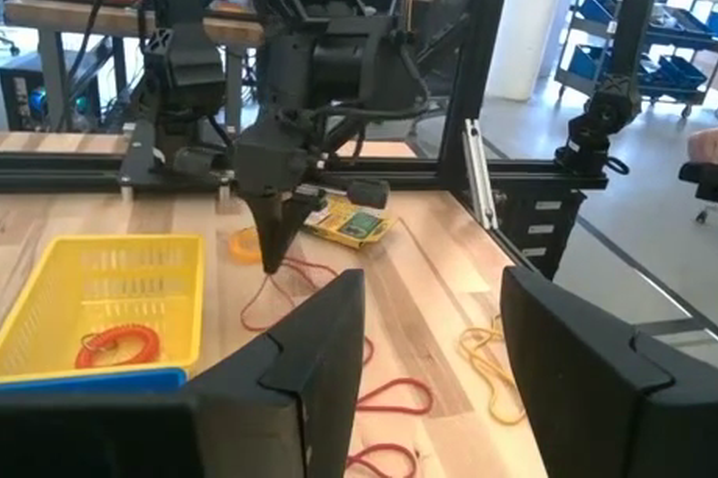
Prompt: In this wrist-cam shot, is the yellow basket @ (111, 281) right of the fingers? Reply YES or NO.
Response: NO

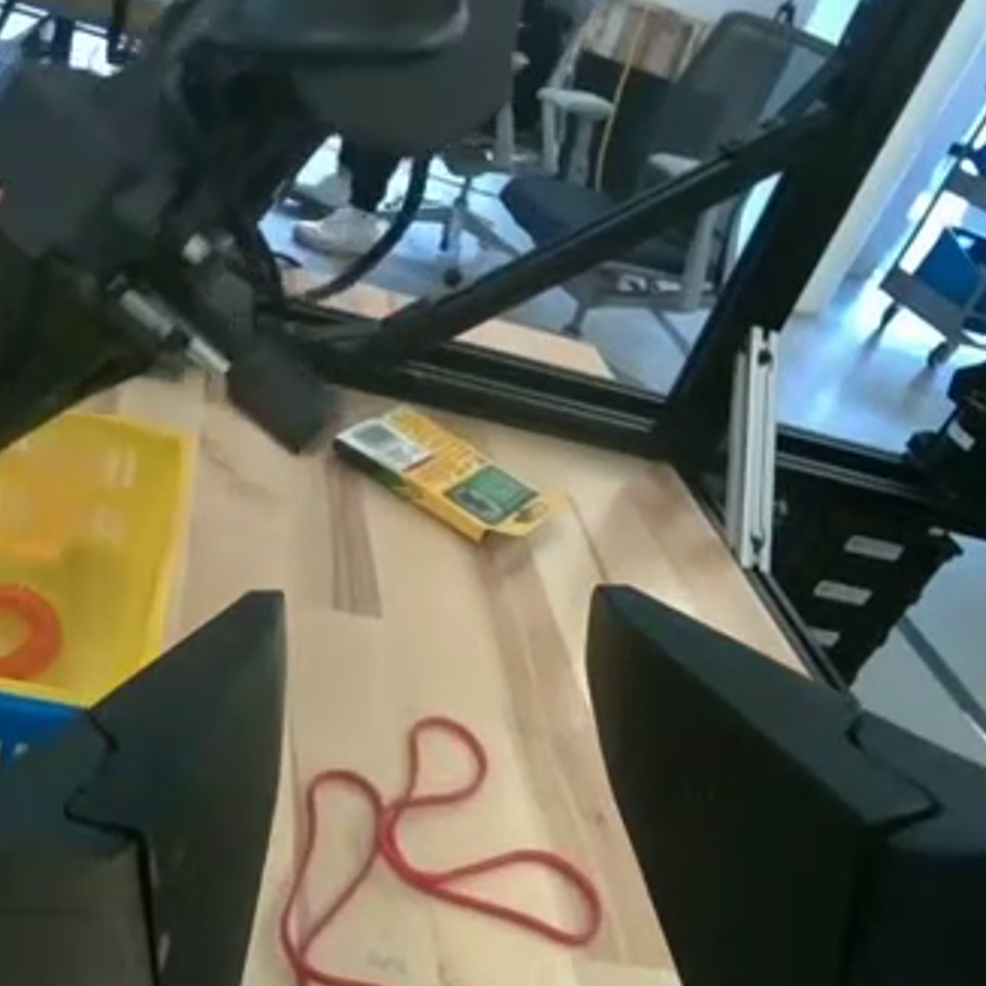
Prompt: In this wrist-cam shot, is the yellow basket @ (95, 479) right of the fingers? Reply YES or NO.
Response: NO

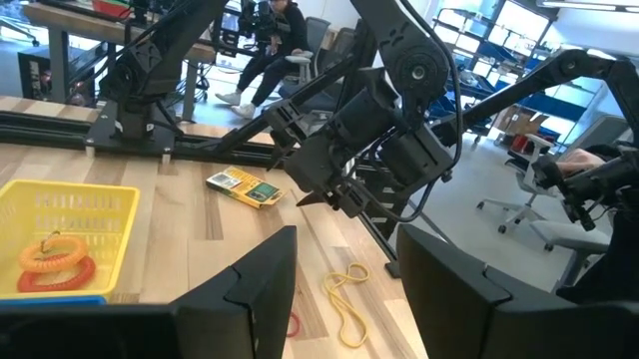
Prompt: In this wrist-cam shot, is the yellow basket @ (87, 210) right of the fingers? Reply YES or NO.
Response: NO

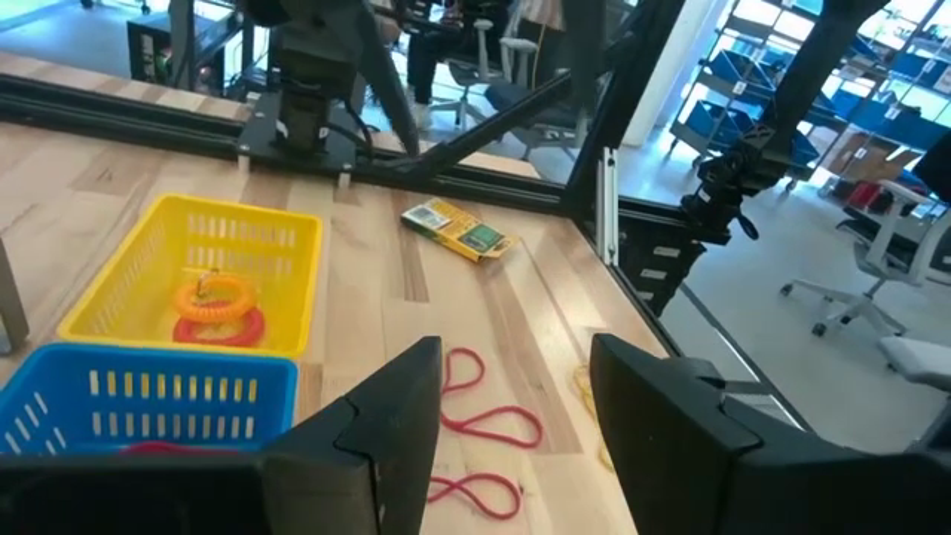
Prompt: In this wrist-cam shot, is the yellow basket @ (196, 237) right of the fingers? Reply YES or NO.
Response: NO

